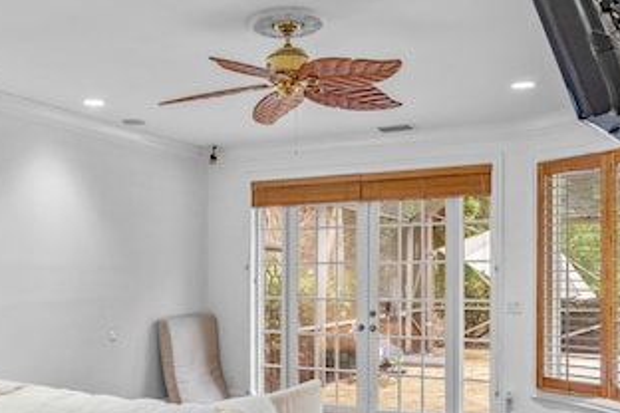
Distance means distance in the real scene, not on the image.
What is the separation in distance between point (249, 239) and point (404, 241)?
151 centimetres

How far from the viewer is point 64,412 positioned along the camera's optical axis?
3847mm

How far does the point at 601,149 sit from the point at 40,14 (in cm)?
394

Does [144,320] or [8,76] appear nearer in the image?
[8,76]

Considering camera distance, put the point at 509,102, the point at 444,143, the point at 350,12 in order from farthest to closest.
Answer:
1. the point at 444,143
2. the point at 509,102
3. the point at 350,12

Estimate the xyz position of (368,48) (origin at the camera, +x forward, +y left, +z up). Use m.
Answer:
(3.89, -0.30, 0.84)

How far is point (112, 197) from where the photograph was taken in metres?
5.84

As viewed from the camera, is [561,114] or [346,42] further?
[561,114]

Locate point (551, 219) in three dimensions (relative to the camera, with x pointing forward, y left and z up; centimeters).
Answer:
(571, -186, -11)

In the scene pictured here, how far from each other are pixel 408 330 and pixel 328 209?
135cm

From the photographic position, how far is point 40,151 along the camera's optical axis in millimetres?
5154

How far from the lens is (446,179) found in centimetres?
621

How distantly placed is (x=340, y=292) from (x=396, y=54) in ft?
10.2

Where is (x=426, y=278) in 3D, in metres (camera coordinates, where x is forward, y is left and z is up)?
(6.33, -1.01, -0.65)

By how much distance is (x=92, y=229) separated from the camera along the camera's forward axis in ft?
18.4

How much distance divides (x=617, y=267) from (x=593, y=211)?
17.9 inches

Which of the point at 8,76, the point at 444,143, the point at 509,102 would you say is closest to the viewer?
the point at 8,76

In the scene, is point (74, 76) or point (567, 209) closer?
point (74, 76)

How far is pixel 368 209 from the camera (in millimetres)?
6605

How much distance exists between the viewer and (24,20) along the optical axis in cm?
336

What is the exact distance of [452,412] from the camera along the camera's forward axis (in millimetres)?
6096

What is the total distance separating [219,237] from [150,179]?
108cm

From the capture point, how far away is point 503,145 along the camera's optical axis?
6027 mm
